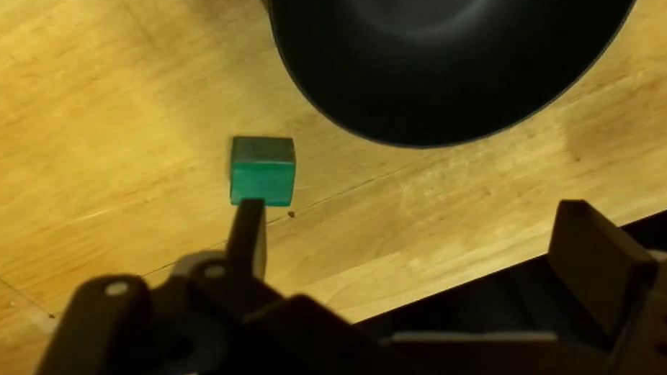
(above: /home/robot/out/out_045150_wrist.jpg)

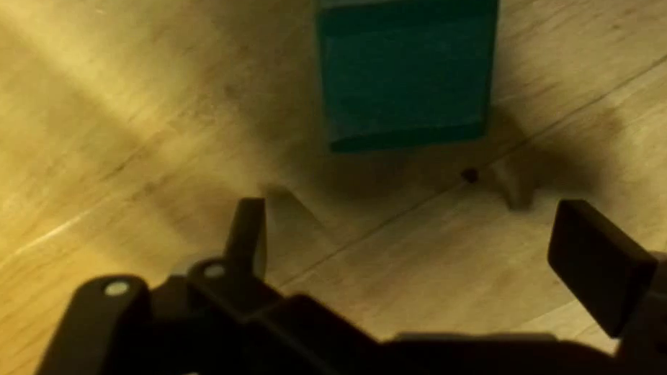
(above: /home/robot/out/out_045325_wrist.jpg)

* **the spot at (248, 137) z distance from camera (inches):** 6.4
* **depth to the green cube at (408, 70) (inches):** 4.8
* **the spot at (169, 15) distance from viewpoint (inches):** 5.6
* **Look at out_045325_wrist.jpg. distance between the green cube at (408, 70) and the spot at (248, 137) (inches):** 2.4
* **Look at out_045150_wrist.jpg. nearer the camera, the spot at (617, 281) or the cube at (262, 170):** spot at (617, 281)
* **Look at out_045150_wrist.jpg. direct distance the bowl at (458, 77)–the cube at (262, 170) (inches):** 5.2
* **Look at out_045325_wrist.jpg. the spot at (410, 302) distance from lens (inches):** 7.9
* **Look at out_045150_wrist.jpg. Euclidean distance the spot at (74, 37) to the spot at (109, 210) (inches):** 4.9
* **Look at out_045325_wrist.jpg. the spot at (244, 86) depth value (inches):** 6.1
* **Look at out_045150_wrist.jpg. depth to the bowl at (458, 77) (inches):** 12.3
